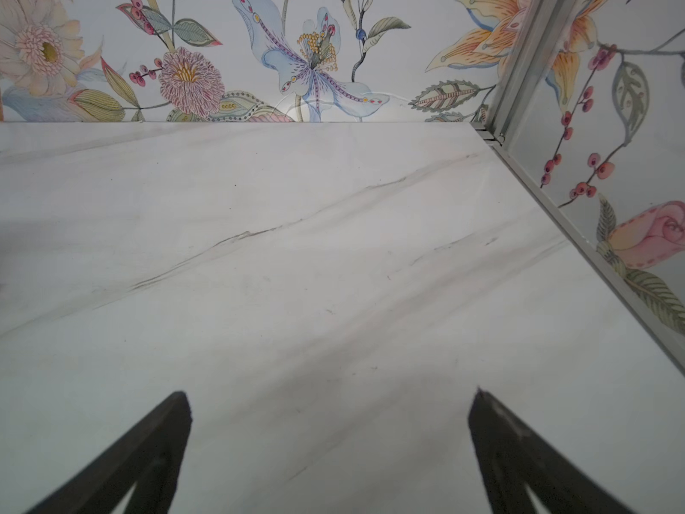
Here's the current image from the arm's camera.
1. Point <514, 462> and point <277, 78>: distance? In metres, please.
I get 0.467 metres.
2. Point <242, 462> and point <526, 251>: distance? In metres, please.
I get 0.254 metres.
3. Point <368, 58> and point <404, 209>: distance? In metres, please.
I get 0.255 metres.
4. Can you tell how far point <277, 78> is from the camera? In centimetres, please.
That's 41.0 centimetres.
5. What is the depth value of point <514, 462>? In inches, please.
About 3.1 inches.
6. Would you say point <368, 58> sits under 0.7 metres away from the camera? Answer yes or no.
Yes.
